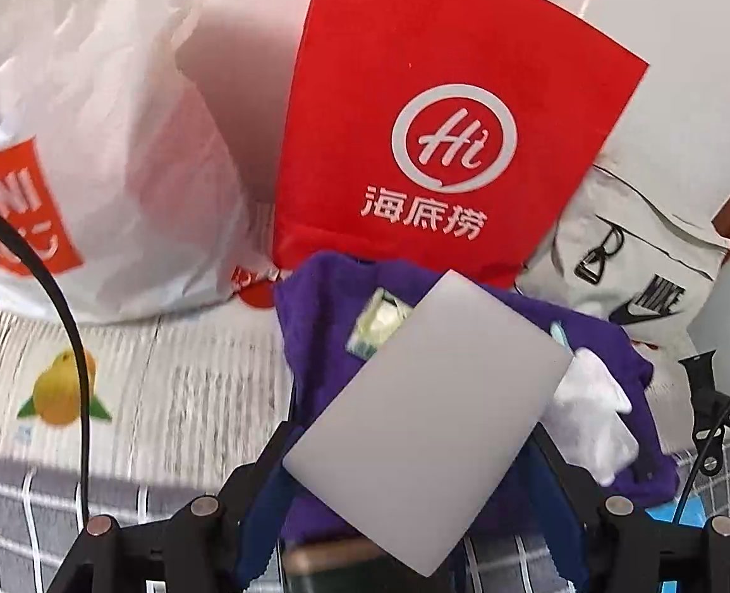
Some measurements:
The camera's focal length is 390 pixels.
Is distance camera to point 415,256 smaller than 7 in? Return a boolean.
false
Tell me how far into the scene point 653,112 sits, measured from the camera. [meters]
0.349 m
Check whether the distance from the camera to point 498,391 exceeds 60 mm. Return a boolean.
true
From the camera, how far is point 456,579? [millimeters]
198 mm
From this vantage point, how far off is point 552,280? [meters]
0.359 m
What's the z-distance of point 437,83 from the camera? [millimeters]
214 mm
